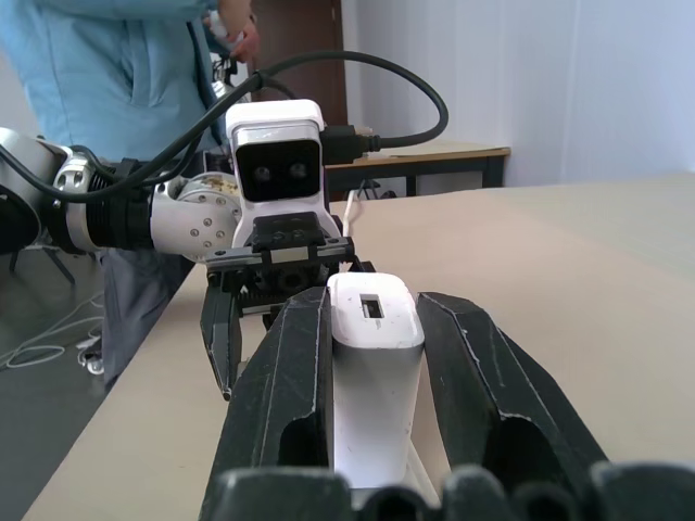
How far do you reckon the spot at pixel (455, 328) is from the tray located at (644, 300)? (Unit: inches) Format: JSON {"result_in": null}
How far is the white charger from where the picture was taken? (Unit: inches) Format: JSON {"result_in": 3.7}
